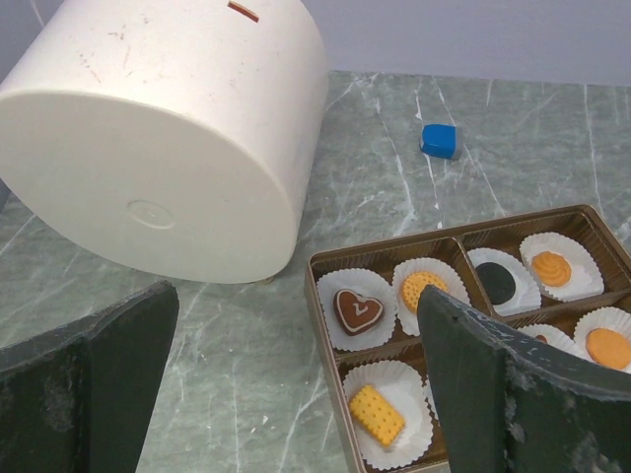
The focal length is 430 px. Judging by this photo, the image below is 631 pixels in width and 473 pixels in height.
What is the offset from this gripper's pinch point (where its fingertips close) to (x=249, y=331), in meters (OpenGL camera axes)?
(-0.058, -0.075, -0.268)

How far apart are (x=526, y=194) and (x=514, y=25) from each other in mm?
246

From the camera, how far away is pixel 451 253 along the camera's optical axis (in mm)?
444

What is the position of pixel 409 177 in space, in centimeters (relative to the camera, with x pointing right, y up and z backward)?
(11.8, 7.4, -53.6)

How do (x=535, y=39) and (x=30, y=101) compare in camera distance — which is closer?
(x=30, y=101)

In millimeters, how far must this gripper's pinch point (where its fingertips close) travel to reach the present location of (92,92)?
173

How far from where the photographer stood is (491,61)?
634mm

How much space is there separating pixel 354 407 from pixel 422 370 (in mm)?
75

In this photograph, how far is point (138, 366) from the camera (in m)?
0.12

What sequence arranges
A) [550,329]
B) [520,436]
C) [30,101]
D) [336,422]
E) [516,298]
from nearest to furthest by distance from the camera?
[520,436] < [30,101] < [336,422] < [550,329] < [516,298]

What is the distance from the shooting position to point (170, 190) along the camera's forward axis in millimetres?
296

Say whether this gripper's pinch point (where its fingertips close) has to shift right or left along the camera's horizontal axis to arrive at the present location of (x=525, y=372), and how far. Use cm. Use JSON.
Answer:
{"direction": "right", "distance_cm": 4.4}

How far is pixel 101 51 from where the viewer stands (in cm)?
24.7

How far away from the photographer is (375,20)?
0.58m

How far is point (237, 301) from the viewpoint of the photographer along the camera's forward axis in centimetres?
43.4

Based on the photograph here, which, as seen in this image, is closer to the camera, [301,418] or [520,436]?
[520,436]

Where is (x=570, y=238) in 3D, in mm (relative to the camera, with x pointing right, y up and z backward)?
(287, -3, -478)

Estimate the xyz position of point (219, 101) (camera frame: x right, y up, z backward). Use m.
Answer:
(-0.057, 0.080, -0.251)

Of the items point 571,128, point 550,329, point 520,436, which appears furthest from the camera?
point 571,128

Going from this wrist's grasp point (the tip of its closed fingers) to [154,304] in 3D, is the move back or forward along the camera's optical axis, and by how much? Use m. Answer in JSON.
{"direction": "back", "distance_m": 0.023}

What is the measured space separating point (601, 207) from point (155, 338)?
0.58 meters

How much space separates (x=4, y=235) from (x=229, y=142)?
14.22 inches

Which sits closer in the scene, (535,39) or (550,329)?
(550,329)

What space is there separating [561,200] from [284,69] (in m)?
0.41

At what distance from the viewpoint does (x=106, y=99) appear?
0.23m

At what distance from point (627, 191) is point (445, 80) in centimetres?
29.0

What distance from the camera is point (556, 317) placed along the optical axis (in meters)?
0.41
